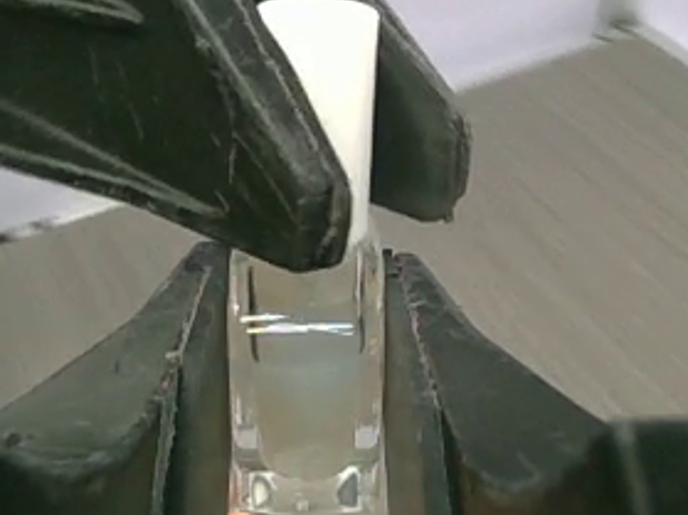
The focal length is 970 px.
**Question:** Depth of the spot at column 252, row 40 from the viewer? Round it. Spell it out.
**Answer:** four inches

**Question:** How far does the camera sit from the spot at column 176, row 316? Round it. Spell it out.
**Answer:** four inches

**Question:** Need the closer of the spot at column 580, row 171 and the spot at column 112, row 129 to the camera.
**Answer:** the spot at column 112, row 129

